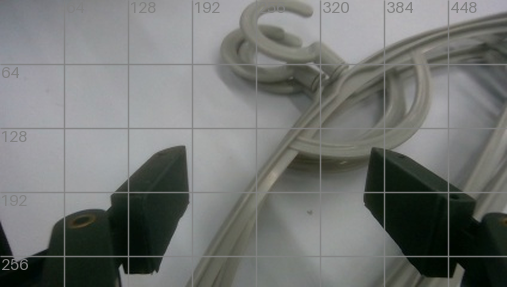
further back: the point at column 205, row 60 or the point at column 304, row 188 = the point at column 205, row 60
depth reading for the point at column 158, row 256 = 0.07 metres
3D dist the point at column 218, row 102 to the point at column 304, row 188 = 0.08 metres
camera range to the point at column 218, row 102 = 0.19 metres
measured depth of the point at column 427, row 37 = 0.23 metres
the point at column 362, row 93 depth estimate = 0.20 metres
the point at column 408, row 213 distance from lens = 0.08 metres
